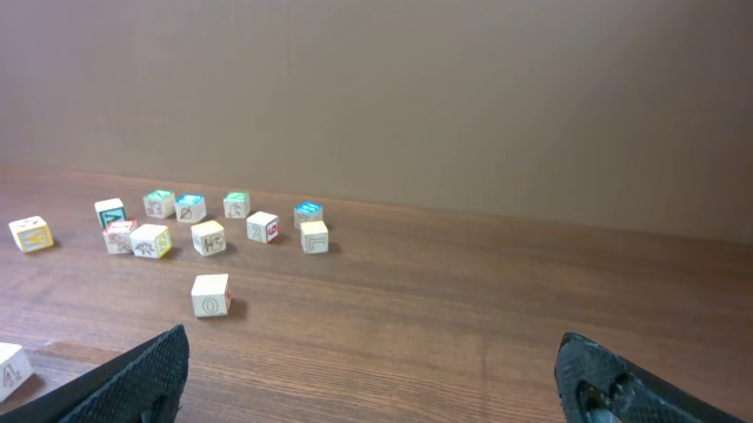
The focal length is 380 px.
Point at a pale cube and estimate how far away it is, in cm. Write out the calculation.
Position in the image: (210, 291)
Edge pixels: (210, 276), (212, 315)
Span in the image = √((212 - 210)² + (315 - 276)²) = 39 px
True span ≈ 3.8 cm
Distance = focal length · true span / span in the image = 380 · 3.8 / 39 = 37.0 cm
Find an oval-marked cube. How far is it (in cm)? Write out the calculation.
Position in the image: (32, 236)
Edge pixels: (27, 219), (35, 249)
Span in the image = √((35 - 27)² + (249 - 219)²) = 31 px
True span ≈ 3.8 cm
Distance = focal length · true span / span in the image = 380 · 3.8 / 31 = 46.6 cm
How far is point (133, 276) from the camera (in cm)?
42.1
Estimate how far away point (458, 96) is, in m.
0.558
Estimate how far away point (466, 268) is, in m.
0.474
